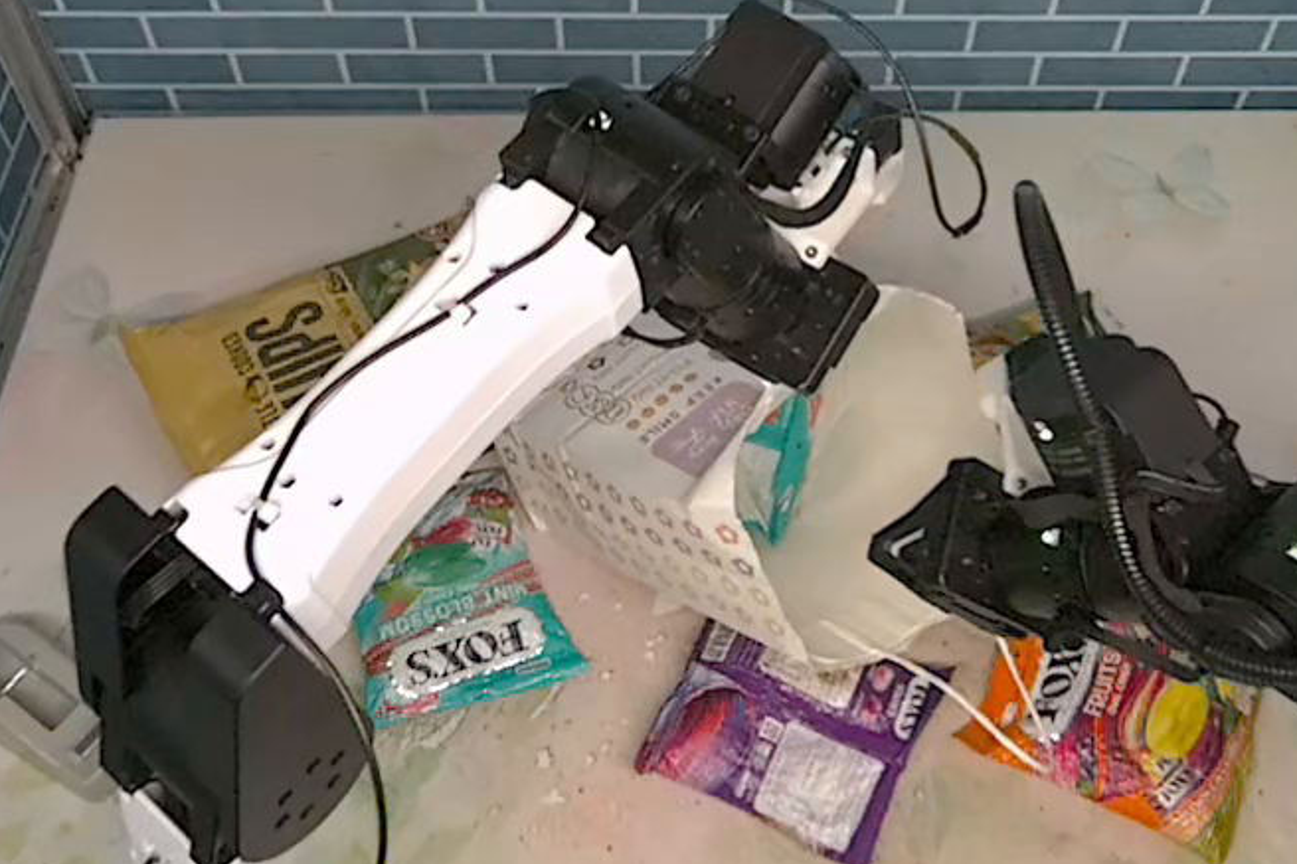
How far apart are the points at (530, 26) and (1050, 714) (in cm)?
66.7
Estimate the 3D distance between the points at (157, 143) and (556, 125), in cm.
79.4
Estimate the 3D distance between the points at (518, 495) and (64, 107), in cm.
57.4
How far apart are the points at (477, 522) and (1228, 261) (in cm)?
63.3
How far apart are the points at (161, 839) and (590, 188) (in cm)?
28.9
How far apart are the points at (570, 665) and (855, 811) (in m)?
0.20
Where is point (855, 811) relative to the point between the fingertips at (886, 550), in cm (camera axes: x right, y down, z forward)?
-1.0, 16.5, 6.6
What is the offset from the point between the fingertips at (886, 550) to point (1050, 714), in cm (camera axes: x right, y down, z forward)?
11.1, 11.9, 9.9
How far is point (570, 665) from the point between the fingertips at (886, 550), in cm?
25.4
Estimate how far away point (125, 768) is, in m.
0.54
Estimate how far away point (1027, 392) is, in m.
0.62
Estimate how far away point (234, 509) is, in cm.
48.6
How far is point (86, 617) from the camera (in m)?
0.50
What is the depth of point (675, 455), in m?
0.81
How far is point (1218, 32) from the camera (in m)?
1.21
